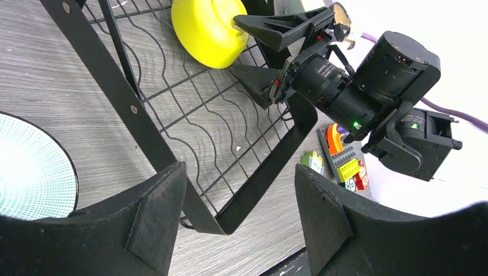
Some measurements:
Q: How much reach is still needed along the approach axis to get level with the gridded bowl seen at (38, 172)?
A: 0.015 m
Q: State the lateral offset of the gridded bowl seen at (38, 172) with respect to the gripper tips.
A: 0.148 m left
